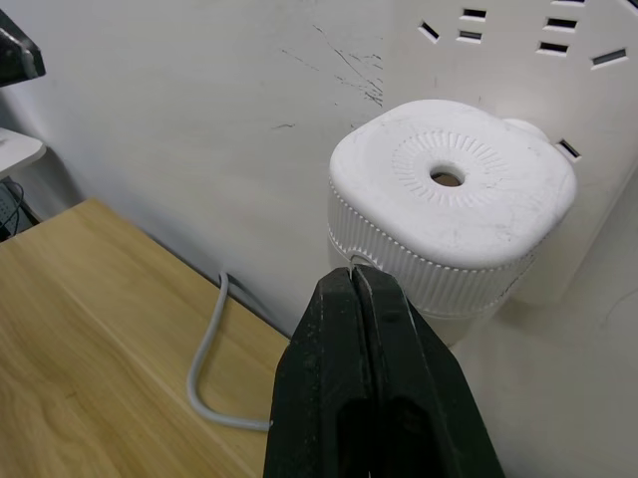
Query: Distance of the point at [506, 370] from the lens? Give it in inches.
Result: 8.4 inches
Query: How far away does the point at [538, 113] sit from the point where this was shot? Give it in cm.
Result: 11.5 centimetres
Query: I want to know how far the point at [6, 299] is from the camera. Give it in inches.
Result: 15.2 inches
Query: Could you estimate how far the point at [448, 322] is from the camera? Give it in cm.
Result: 10.3 centimetres
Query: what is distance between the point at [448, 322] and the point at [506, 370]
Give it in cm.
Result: 13.9 centimetres
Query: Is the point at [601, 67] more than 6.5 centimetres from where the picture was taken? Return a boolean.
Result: true
